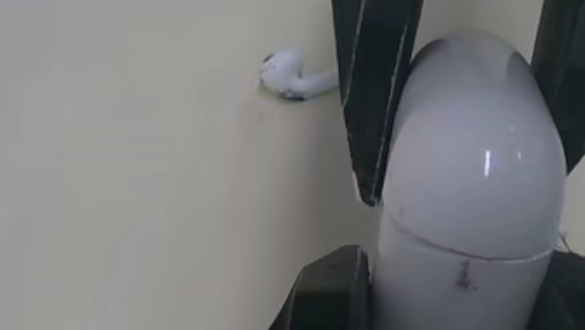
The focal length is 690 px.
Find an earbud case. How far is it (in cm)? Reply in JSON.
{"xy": [464, 224], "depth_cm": 7.3}
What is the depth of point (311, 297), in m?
0.075
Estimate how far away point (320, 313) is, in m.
0.072
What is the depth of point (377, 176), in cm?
9.7
